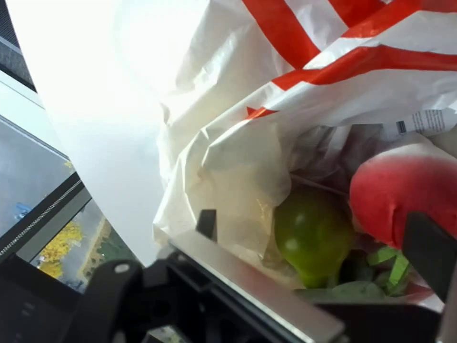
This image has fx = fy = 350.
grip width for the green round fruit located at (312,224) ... 6.2cm
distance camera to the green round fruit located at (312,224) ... 27.5cm
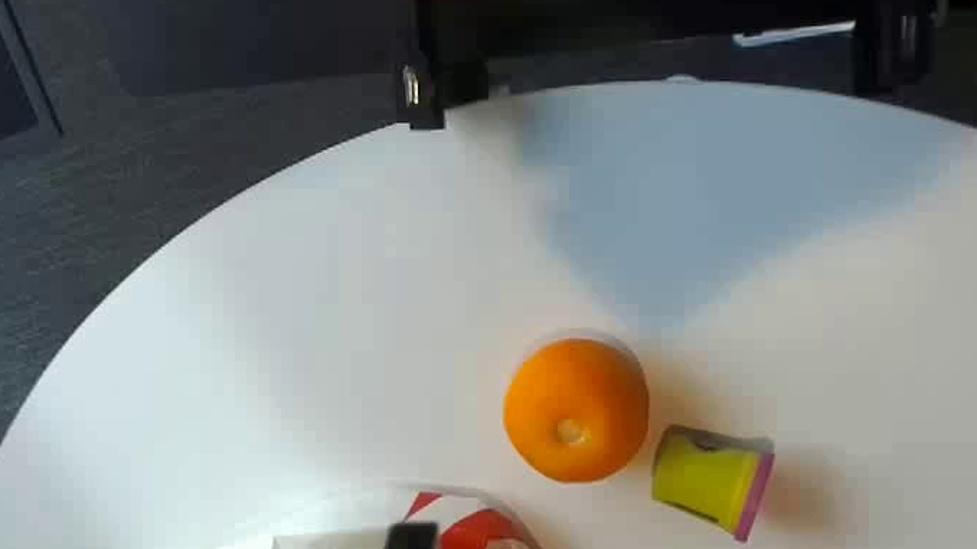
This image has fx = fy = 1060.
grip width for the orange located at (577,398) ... 7.5cm
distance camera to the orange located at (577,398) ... 53.4cm
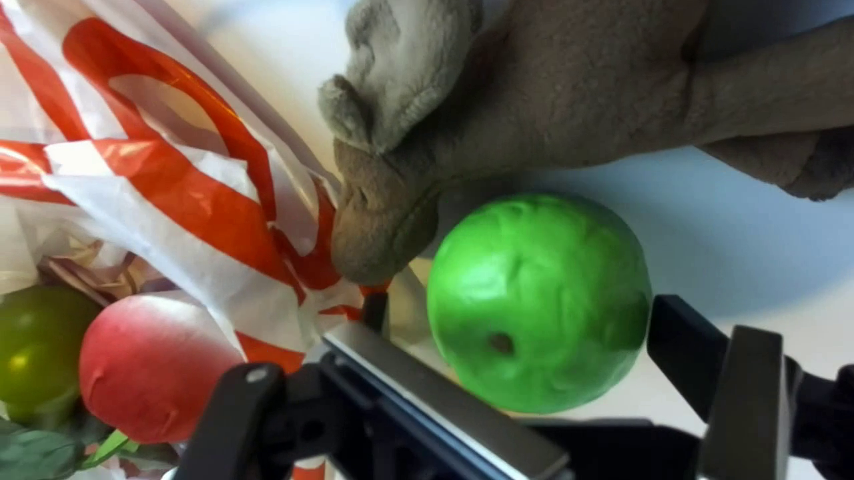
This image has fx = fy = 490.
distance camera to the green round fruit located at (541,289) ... 14.1cm
